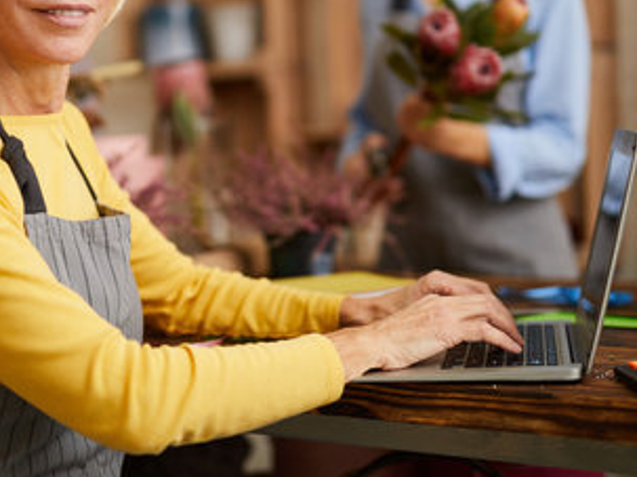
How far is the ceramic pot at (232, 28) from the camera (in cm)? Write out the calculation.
Edge pixels: (234, 0), (234, 64)
Physical size parallel to the image plane ≈ 25.4 cm
Size in pixels = 64 - 0 = 64 px
Focal length ≈ 1040 px
Depth = focal length × physical size / size in pixels = 1040 × 25.4 / 64 = 412.8 cm
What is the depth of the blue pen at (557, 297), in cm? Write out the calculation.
Edge pixels: (499, 296), (633, 296)
Physical size parallel to the image plane ≈ 22.2 cm
Size in pixels = 633 - 499 = 134 px
Depth = focal length × physical size / size in pixels = 1040 × 22.2 / 134 = 172.3 cm
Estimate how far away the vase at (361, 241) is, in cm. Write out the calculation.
Edge pixels: (380, 202), (367, 271)
Physical size parallel to the image plane ≈ 14.2 cm
Size in pixels = √((380 - 367)² + (271 - 202)²) = 70 px
Depth = focal length × physical size / size in pixels = 1040 × 14.2 / 70 = 211.0 cm
